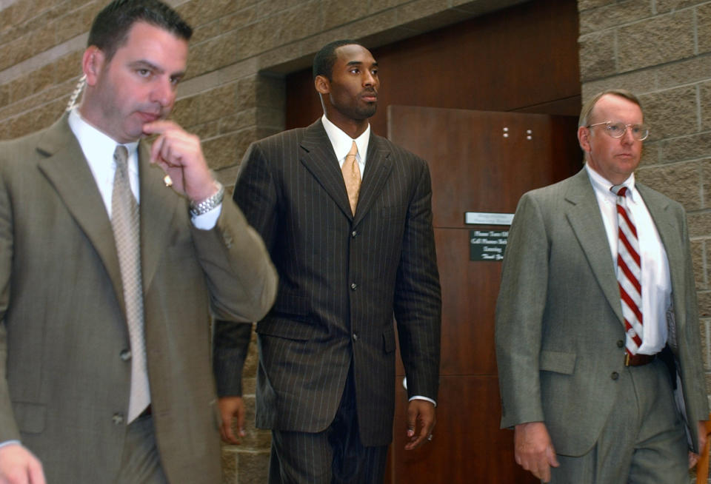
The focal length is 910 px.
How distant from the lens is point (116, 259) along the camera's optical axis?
71.4 inches

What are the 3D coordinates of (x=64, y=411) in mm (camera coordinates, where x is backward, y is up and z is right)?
(-1750, -327, -560)

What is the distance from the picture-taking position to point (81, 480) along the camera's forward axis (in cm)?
174

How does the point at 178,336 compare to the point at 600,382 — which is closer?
the point at 178,336

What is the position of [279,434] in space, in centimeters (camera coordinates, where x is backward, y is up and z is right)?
(-294, -62, -24)

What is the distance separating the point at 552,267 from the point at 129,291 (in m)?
1.56

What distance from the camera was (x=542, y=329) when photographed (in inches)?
116

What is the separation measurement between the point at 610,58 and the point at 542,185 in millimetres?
681

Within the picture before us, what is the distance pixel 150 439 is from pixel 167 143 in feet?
1.98

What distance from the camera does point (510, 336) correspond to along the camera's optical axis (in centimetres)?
289

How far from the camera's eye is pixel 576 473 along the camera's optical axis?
2789mm

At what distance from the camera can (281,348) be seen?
9.64ft

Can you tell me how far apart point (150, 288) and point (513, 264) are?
4.86 ft

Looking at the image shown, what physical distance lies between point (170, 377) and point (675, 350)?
5.53 ft

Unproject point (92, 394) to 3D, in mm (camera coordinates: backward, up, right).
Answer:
(-1764, -295, -509)

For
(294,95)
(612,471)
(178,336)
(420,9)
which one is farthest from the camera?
(294,95)

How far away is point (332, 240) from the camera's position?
3.01m

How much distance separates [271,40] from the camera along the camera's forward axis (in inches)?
231

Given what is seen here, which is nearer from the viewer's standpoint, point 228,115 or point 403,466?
point 403,466

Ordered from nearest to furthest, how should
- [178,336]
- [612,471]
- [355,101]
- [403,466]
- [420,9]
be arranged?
[178,336], [612,471], [355,101], [403,466], [420,9]

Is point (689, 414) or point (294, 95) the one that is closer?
point (689, 414)

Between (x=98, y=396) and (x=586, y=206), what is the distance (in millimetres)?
1790

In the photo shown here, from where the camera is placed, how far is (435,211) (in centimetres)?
423
